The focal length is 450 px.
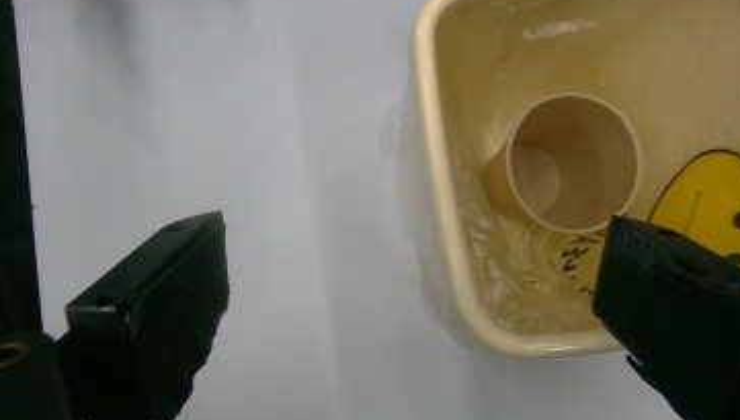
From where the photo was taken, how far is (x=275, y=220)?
0.318m

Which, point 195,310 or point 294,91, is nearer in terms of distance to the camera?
point 195,310

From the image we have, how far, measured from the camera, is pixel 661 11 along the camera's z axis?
22.0 centimetres

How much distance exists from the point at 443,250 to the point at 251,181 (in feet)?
0.626

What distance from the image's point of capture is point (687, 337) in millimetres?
71

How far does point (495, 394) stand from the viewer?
1.004 feet

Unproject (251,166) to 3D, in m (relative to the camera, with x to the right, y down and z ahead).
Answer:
(-0.086, -0.031, 0.322)

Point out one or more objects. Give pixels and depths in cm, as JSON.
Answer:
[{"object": "smiley disc", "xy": [724, 210], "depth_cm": 22.1}, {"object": "cup", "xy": [572, 164], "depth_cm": 30.0}]

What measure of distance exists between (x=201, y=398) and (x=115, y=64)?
0.820 ft

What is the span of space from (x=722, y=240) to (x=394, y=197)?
0.188 meters

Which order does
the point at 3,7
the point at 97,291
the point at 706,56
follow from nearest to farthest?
the point at 97,291
the point at 706,56
the point at 3,7

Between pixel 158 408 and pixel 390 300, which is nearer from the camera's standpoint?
pixel 158 408

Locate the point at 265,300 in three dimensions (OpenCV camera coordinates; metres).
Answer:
(-0.073, 0.063, 0.311)

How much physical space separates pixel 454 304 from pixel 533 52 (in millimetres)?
155

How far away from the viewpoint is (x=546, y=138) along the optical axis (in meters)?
0.297

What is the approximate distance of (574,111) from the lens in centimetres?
25.3

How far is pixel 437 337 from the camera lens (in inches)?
12.21

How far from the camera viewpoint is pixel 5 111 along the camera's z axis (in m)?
0.326
